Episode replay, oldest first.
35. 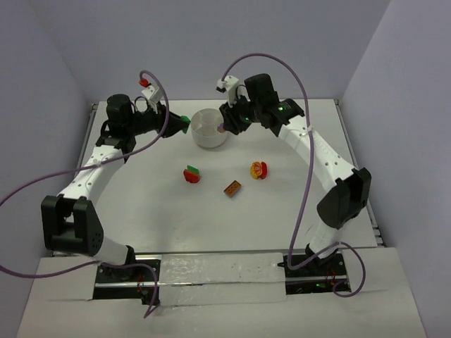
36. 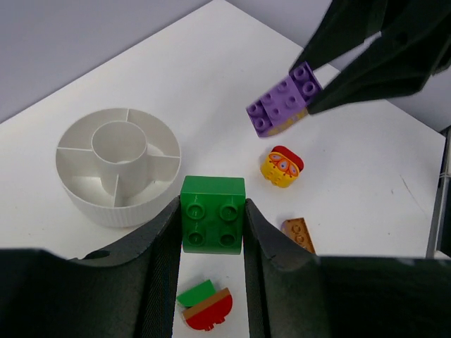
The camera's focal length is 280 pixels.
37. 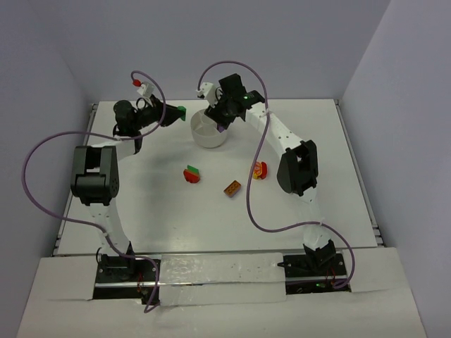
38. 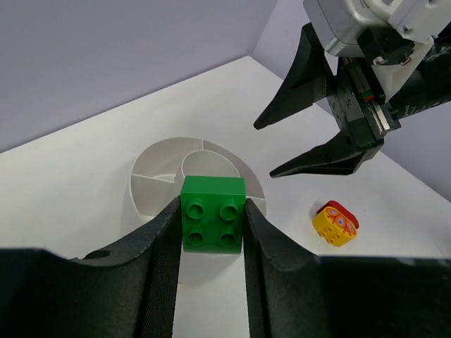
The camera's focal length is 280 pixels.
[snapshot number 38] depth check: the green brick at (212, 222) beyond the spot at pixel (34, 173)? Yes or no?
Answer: no
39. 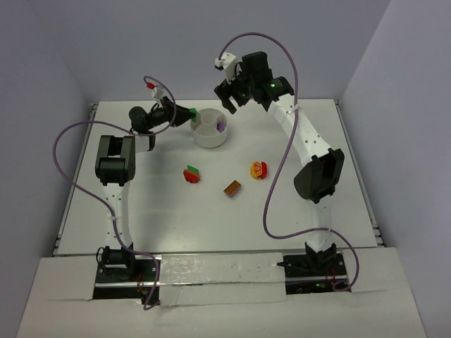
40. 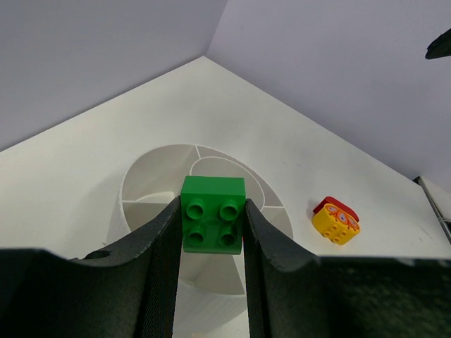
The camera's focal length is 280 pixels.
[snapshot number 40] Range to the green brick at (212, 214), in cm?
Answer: About 13.5 cm.
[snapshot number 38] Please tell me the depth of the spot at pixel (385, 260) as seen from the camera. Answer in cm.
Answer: I'd say 3.4 cm.
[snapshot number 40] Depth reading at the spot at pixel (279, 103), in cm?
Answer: About 73.9 cm from the camera.
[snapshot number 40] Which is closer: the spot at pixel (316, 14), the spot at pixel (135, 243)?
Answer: That would be the spot at pixel (135, 243).
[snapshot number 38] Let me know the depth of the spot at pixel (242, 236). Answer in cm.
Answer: It's roughly 13.7 cm from the lens.
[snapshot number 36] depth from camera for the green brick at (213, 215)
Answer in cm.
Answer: It's about 13.5 cm away.
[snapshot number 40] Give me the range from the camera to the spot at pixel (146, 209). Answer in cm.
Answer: 19.6 cm.
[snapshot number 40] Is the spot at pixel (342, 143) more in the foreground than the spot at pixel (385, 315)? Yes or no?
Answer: no
